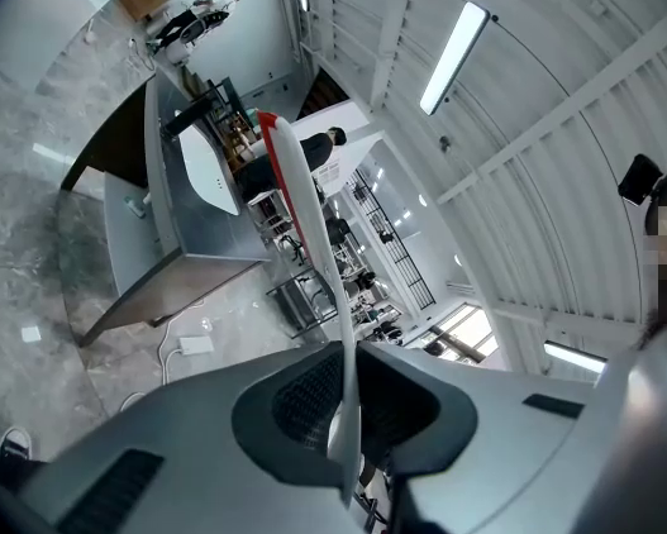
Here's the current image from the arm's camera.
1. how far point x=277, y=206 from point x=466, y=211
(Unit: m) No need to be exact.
2.62
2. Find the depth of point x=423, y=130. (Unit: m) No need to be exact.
2.07
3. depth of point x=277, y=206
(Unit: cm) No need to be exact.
248
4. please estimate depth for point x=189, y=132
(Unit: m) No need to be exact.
0.55
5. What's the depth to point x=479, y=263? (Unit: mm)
2407
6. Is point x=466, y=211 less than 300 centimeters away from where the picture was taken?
Yep
